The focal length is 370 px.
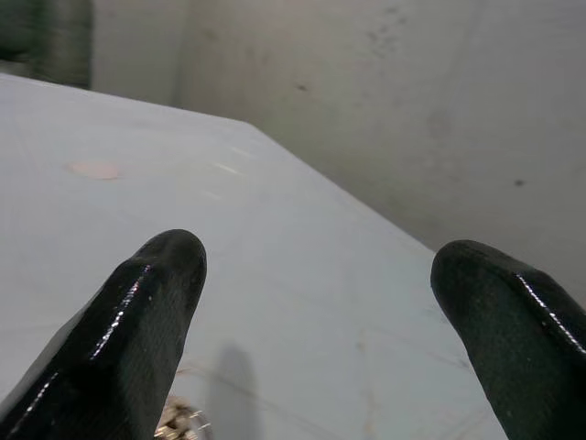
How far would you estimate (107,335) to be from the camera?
0.059 meters

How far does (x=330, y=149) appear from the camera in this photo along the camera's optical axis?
0.840m

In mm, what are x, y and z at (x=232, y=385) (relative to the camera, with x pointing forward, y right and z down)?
(202, -36, 90)

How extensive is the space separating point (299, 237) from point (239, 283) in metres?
0.122

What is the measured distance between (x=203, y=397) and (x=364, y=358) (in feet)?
0.380

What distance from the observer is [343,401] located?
21.6 cm

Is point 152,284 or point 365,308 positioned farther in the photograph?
point 365,308

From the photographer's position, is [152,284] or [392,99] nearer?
[152,284]

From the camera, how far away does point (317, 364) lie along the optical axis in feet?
0.779

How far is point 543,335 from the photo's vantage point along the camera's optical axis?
0.064 meters

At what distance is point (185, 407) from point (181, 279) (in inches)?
5.01

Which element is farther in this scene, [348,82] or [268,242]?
[348,82]

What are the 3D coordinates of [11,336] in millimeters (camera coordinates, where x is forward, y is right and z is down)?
(190, -148, 60)

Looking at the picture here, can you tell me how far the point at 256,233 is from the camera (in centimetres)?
38.1

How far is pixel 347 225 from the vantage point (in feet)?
1.575

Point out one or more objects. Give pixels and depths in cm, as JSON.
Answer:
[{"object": "keys", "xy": [179, 424], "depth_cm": 17.0}]

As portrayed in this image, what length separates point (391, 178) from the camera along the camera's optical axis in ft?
2.571

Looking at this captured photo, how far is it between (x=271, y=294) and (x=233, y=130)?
0.556 meters
